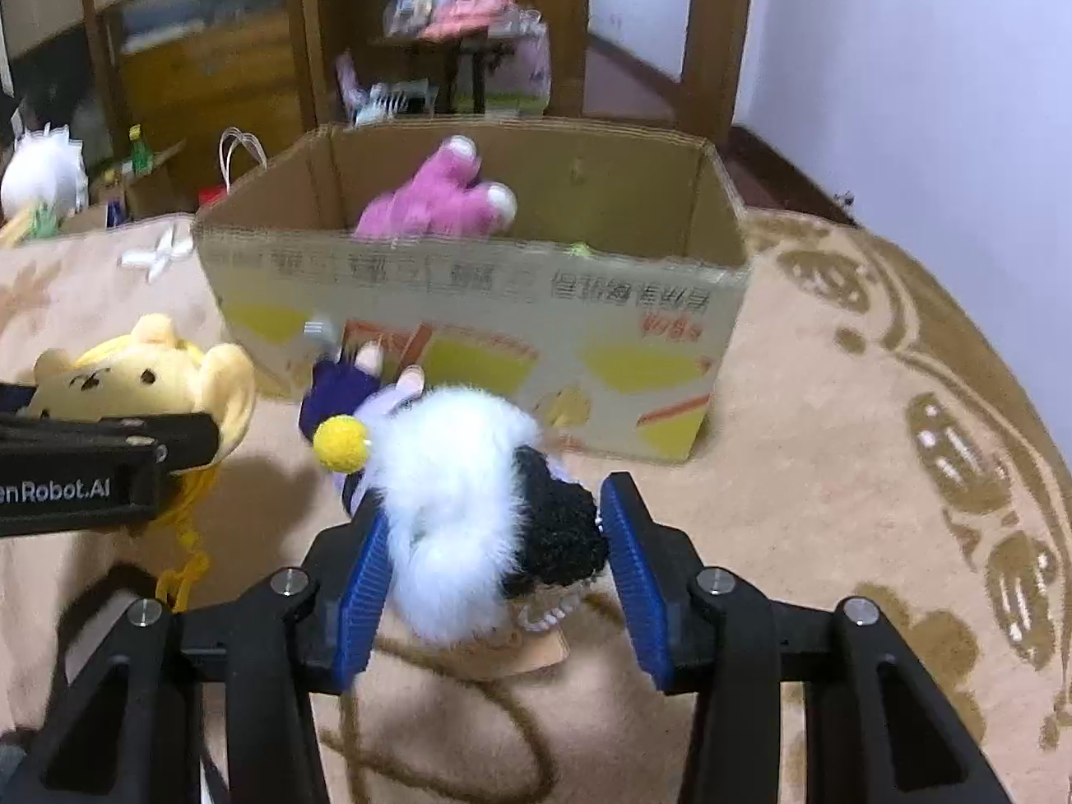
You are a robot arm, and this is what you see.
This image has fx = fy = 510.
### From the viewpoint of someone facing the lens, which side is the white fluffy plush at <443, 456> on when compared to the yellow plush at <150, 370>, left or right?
left

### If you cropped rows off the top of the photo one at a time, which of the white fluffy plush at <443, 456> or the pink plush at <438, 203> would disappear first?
the pink plush

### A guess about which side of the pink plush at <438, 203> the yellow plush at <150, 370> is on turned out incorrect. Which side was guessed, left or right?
right

